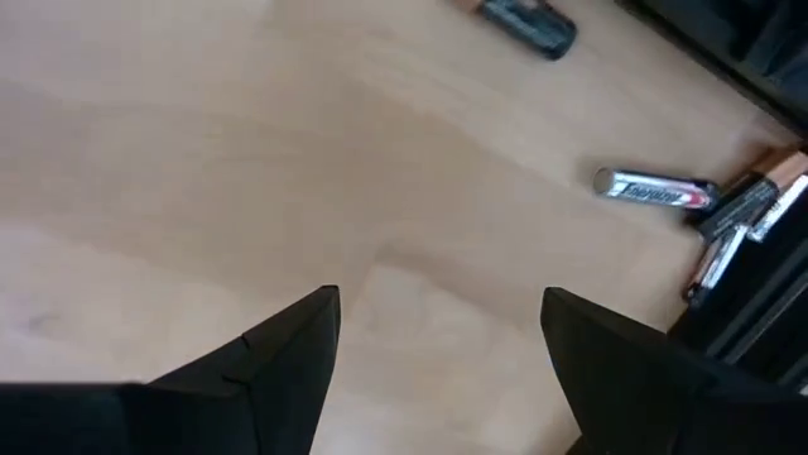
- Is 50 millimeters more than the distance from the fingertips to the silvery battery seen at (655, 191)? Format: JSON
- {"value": false}
